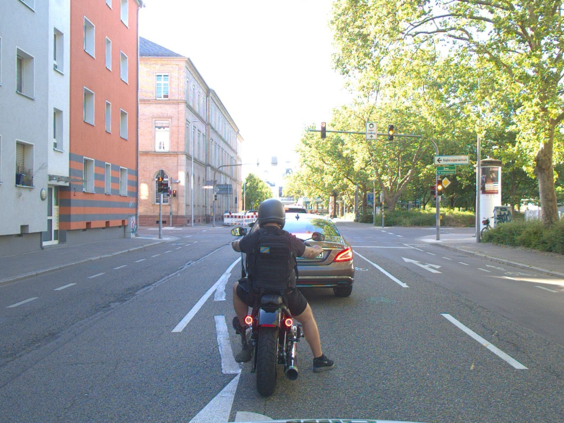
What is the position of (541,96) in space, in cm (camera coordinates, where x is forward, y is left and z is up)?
(1911, -886, 373)

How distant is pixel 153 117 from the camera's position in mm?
48444

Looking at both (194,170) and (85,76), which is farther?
(194,170)

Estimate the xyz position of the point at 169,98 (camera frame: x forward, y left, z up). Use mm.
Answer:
(48550, 9543, 9096)

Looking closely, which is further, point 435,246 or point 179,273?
point 435,246

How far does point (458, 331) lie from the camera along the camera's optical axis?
7306 millimetres

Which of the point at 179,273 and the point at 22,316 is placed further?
the point at 179,273

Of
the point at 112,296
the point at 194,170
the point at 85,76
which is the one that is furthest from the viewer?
the point at 194,170

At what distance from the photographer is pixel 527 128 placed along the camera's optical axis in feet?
66.4

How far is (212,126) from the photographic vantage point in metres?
61.7

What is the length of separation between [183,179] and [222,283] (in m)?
37.2

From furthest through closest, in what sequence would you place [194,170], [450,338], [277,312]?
[194,170] → [450,338] → [277,312]

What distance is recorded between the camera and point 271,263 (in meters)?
4.88

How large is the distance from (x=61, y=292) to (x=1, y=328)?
3.40 meters

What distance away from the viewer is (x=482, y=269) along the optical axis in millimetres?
15500

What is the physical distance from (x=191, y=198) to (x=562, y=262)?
38.9 m

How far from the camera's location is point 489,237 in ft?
83.9

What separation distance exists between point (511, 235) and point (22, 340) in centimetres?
2011

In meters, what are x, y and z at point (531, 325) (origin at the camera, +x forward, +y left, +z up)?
(7.80, -3.47, -1.51)

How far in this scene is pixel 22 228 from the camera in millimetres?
18439

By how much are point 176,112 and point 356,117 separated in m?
16.4

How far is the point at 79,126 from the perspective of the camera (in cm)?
2297

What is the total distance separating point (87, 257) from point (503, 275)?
12.4m
